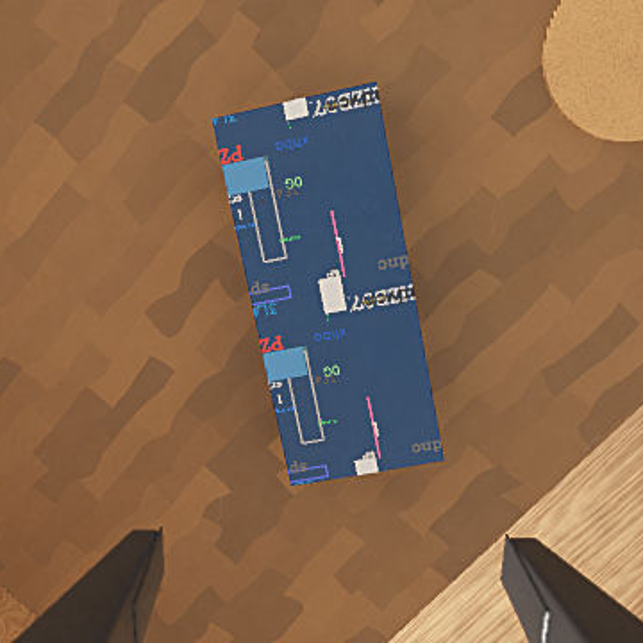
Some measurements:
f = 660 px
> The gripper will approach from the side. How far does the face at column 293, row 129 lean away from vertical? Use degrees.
approximately 90°
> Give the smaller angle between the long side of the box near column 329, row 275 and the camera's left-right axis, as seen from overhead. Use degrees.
approximately 79°
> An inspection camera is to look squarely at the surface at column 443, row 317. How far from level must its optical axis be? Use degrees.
approximately 90°
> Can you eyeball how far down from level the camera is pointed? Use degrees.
approximately 81°
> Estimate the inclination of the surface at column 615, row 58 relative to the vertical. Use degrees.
approximately 90°
